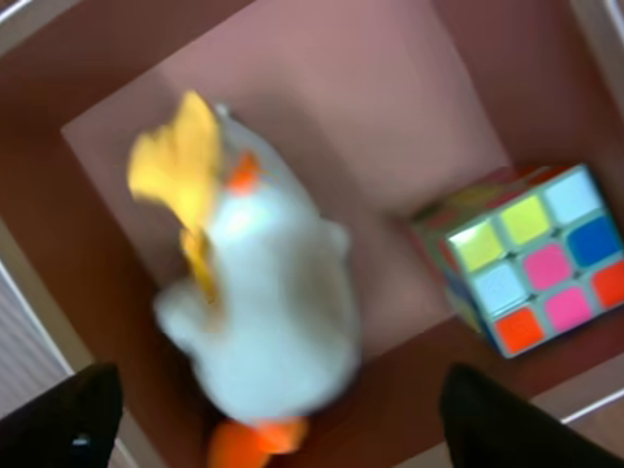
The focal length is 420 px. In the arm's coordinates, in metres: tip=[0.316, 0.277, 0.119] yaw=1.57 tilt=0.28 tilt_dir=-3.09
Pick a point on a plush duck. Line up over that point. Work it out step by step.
Plush duck: at (259, 317)
Where the gripper would land: (277, 303)
Offset right in the image ≈ -0.006 m
Offset up in the image ≈ -0.005 m
Image right, in the arm's axes = (cos(yaw), sin(yaw)) = (cos(1.57), sin(1.57)) = (0.001, 1.000)
Image up, in the arm's axes = (-sin(yaw), cos(yaw)) = (-1.000, 0.001)
Move = offset right × image right + offset up × image up = -0.006 × (0.001, 1.000) + (-0.005) × (-1.000, 0.001) = (0.005, -0.006) m
Goal = tip + move = (0.316, 0.277) + (0.005, -0.006) = (0.321, 0.271) m
Distance to move = √(0.005² + (-0.006)²) = 0.008 m
Already lined up (within 0.02 m)? 0.008 < 0.02, so yes
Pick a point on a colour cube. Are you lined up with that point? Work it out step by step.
Colour cube: at (519, 239)
Where the gripper would land: (277, 303)
Offset right in the image ≈ 0.094 m
Offset up in the image ≈ 0.022 m
Image right, in the arm's axes = (cos(yaw), sin(yaw)) = (cos(1.57), sin(1.57)) = (0.001, 1.000)
Image up, in the arm's axes = (-sin(yaw), cos(yaw)) = (-1.000, 0.001)
Move = offset right × image right + offset up × image up = 0.094 × (0.001, 1.000) + 0.022 × (-1.000, 0.001) = (-0.022, 0.094) m
Goal = tip + move = (0.316, 0.277) + (-0.022, 0.094) = (0.294, 0.371) m
Distance to move = √((-0.022)² + 0.094²) = 0.097 m
Lined up (within 0.02 m)? 0.097 ≥ 0.02, so no
